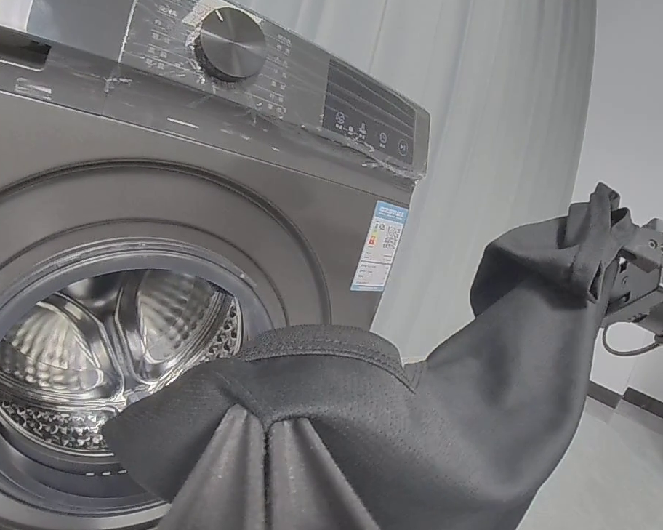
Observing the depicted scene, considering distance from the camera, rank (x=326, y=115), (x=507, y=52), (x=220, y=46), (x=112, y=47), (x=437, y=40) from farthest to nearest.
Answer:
(x=507, y=52) > (x=437, y=40) > (x=326, y=115) > (x=220, y=46) > (x=112, y=47)

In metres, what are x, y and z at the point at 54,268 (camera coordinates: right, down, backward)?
(-0.205, 0.009, -0.236)

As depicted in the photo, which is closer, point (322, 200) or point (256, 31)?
point (256, 31)

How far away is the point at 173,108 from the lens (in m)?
0.249

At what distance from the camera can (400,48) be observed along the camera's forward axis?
0.947 metres

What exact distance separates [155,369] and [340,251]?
459mm

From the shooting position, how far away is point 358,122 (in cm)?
37.3

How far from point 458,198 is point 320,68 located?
109.7cm

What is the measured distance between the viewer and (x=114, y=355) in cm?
58.5

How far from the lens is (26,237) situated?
220 mm

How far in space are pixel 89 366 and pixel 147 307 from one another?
0.145 m

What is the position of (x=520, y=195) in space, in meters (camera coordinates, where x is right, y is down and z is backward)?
(0.865, -0.292, -1.647)

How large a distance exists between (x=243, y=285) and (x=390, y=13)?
0.907 meters

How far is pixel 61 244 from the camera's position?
0.239 meters

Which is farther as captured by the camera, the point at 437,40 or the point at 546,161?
the point at 546,161

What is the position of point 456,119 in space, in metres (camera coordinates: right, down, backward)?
(0.427, -0.467, -1.189)

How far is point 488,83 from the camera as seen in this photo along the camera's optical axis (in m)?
1.255

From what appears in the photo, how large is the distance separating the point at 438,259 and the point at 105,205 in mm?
1242

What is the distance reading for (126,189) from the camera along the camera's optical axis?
0.258 m

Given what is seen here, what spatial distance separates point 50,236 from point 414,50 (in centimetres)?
105.6

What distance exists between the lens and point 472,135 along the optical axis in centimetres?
127.5

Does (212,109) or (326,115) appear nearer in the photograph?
(212,109)

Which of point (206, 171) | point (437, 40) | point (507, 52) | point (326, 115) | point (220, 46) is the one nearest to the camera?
point (220, 46)
